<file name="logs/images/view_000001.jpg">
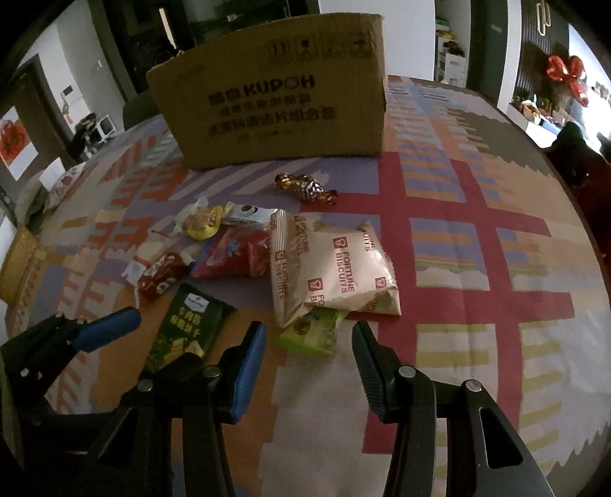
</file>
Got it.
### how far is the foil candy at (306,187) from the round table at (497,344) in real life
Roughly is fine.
19 centimetres.

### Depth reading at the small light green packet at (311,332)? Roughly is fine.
12 centimetres.

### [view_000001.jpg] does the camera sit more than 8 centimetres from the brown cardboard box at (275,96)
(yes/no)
Yes.

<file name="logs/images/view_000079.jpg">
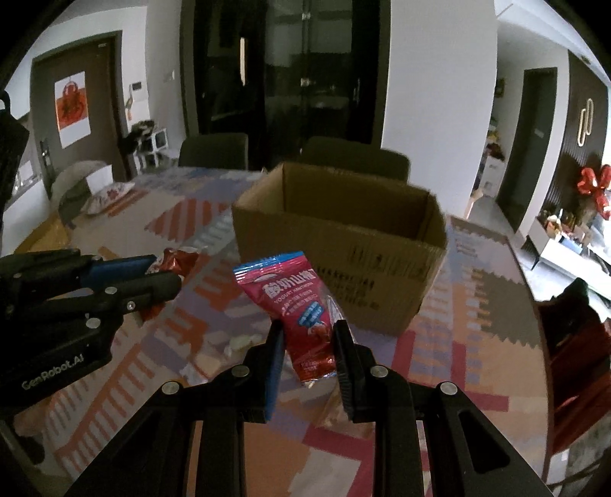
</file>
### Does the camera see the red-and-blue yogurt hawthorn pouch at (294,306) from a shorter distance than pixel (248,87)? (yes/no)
Yes.

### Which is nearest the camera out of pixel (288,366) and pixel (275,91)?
Pixel (288,366).

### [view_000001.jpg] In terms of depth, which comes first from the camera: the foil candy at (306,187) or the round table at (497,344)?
The round table.

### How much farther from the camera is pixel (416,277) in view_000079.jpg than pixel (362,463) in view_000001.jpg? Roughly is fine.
12 centimetres.

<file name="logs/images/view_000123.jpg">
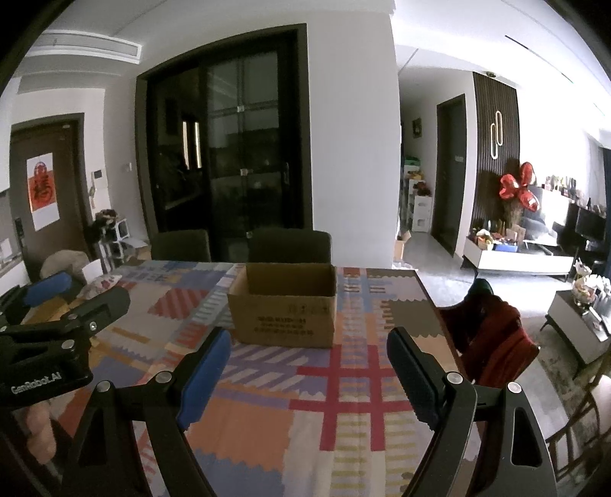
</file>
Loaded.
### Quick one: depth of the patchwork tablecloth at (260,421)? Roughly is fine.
35 centimetres.

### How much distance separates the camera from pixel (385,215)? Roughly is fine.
156 centimetres.

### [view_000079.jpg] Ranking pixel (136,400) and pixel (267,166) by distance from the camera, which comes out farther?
Pixel (267,166).

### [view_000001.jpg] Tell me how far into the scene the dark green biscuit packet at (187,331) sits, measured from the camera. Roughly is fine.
14 centimetres.

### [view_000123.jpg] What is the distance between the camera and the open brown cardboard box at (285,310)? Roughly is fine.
48 centimetres.

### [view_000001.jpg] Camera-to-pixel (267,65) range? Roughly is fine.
14 centimetres.

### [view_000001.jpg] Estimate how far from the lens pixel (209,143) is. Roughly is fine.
22 centimetres.

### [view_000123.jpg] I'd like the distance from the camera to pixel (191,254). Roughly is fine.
107 centimetres.

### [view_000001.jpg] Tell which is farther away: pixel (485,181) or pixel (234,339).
Pixel (485,181).

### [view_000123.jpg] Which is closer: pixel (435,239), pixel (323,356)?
Pixel (323,356).

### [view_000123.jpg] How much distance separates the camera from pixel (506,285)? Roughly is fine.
188 centimetres.

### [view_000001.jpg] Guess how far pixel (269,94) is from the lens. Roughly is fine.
17 centimetres.

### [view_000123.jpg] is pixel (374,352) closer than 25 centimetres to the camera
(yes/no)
No.

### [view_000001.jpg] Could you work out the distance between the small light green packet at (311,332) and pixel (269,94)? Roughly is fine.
20 centimetres.

